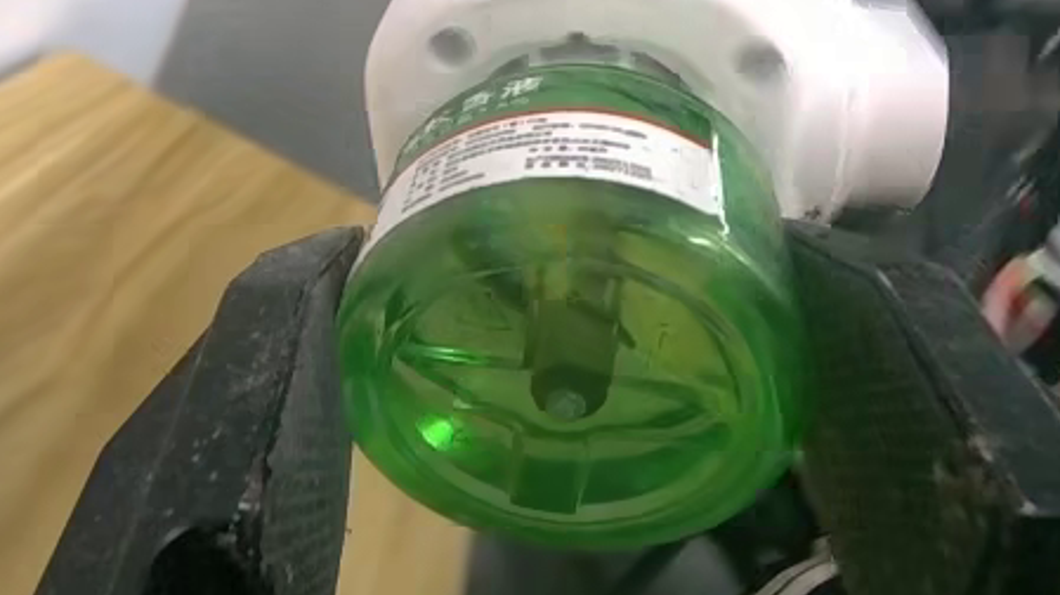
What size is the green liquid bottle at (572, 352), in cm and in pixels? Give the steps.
Actual size ~ 5.0 cm
Edge pixels: (572, 64), (572, 546)
Size in the image = 546 - 64 = 482 px
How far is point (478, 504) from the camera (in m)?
0.095
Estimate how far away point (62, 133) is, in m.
0.465
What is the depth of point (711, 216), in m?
0.081
